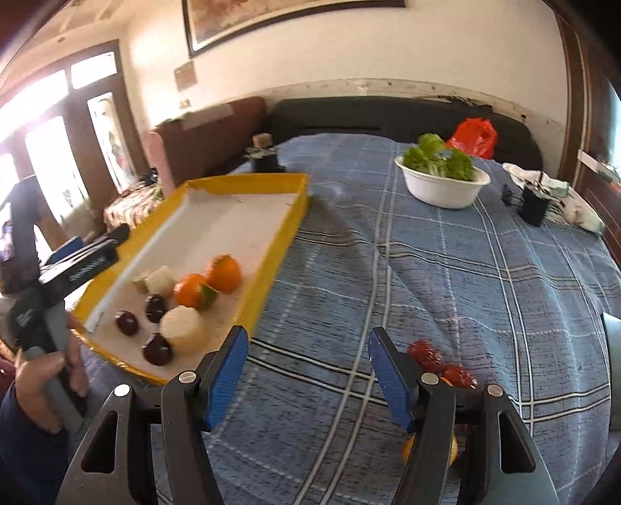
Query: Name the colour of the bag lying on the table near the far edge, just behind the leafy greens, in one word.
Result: Red
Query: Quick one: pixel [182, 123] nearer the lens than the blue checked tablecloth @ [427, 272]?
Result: No
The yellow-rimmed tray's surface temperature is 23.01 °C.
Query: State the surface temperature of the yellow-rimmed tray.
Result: 23.01 °C
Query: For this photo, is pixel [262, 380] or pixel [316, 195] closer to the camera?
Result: Of pixel [262, 380] and pixel [316, 195], the camera is closer to pixel [262, 380].
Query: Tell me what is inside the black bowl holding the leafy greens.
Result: The bowl is white, not black.
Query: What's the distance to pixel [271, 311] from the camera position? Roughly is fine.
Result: Seen from the camera, pixel [271, 311] lies at a depth of 8 inches.
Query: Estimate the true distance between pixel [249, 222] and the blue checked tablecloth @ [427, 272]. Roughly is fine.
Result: Between pixel [249, 222] and the blue checked tablecloth @ [427, 272], the distance is 9 inches.
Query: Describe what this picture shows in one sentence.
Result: A gripper's jaws reach over a table with a blue plaid cloth, on which sit a yellow-rimmed tray of fruit-like items, a bowl of greens and some red items, while a hand holds another gripper device at the left.
